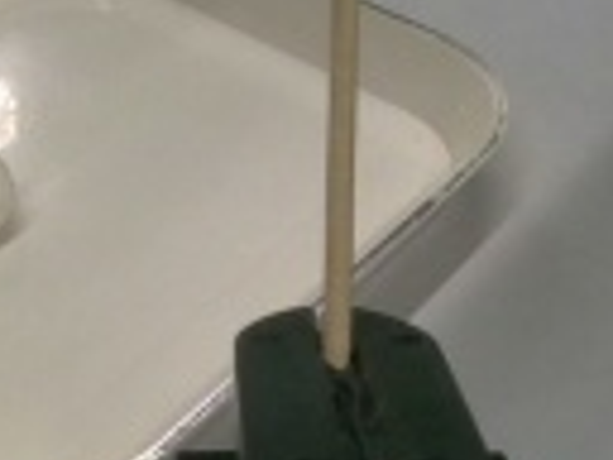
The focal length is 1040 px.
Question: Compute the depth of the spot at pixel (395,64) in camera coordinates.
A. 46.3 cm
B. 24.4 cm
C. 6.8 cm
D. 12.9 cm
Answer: B.

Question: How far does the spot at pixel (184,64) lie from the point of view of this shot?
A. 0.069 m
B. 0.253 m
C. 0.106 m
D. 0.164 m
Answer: B.

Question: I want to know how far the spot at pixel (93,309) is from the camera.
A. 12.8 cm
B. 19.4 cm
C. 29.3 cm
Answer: B.

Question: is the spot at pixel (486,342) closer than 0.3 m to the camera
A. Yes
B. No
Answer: A.

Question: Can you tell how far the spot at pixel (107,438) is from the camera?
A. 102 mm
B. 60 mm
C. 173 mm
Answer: C.

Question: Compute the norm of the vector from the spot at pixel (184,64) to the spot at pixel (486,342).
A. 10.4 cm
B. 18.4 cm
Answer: A.

